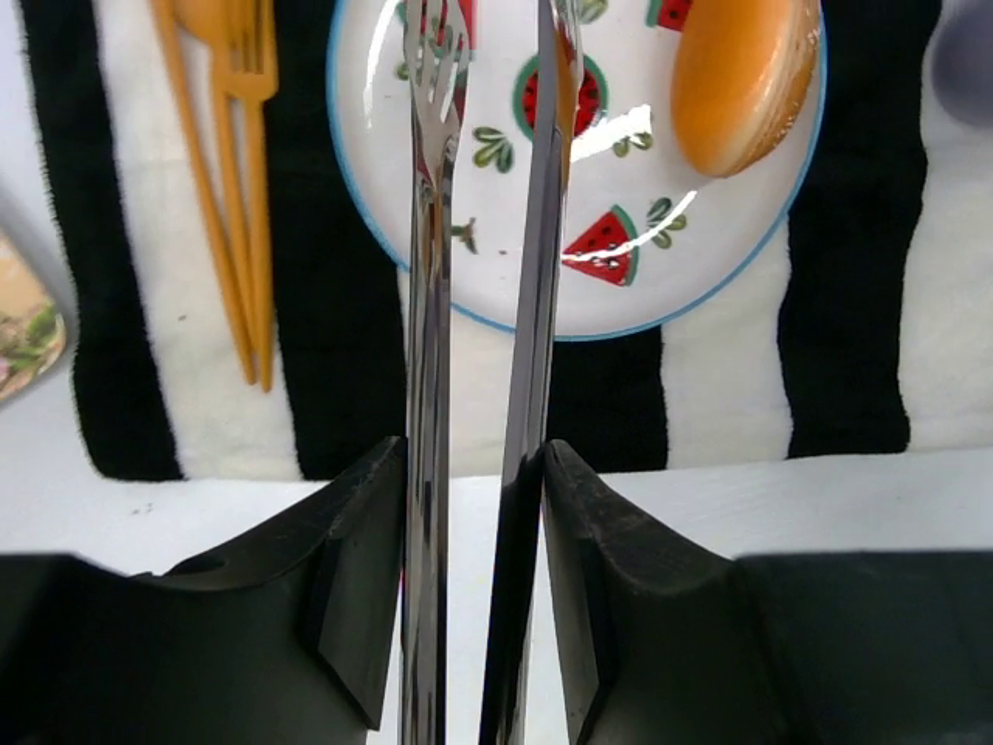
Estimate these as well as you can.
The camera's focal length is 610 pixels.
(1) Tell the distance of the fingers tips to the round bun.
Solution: About 17.1cm.
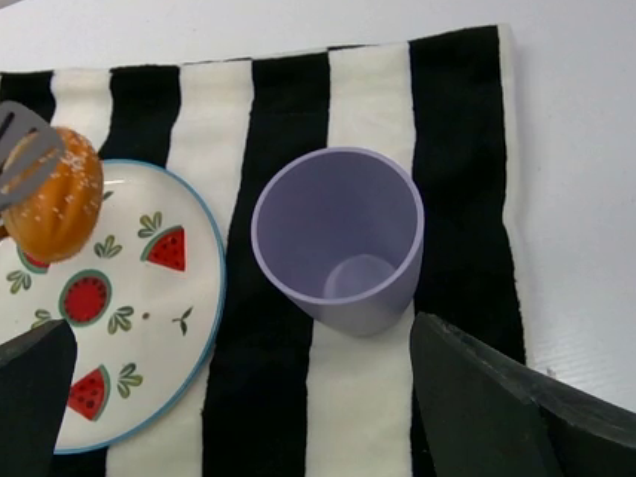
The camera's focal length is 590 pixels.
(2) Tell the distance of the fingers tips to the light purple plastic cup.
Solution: About 18.6cm.
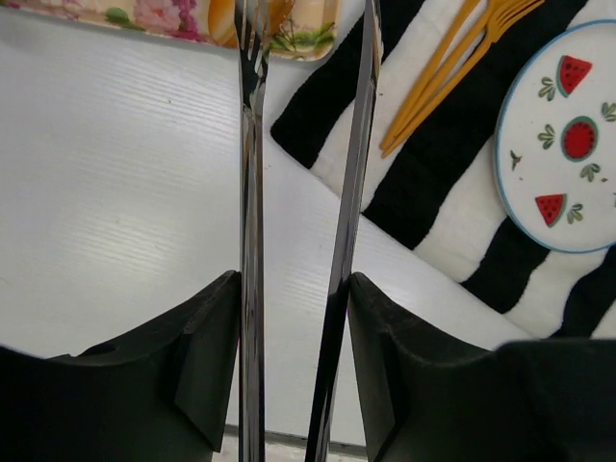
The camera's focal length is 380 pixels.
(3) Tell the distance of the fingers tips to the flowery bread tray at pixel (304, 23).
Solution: About 23.1cm.
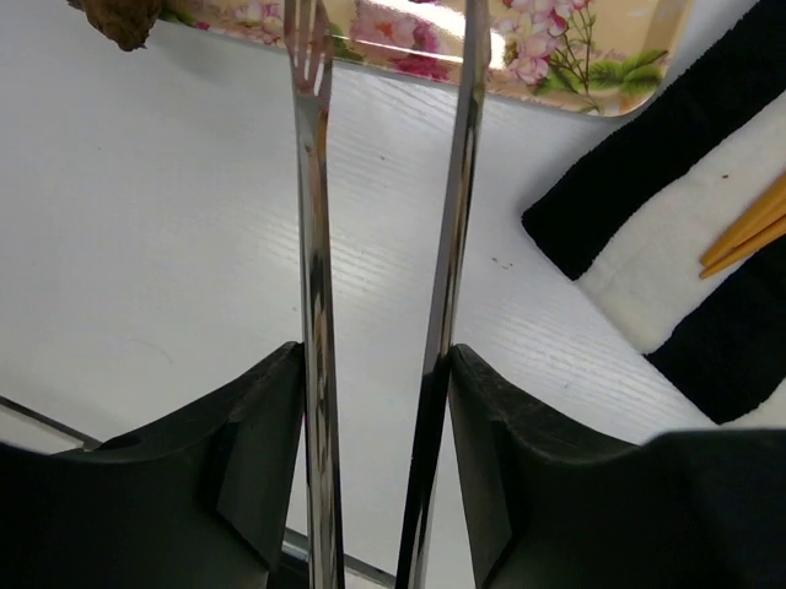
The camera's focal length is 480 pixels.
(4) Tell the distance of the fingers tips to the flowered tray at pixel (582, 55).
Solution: About 18.0cm.
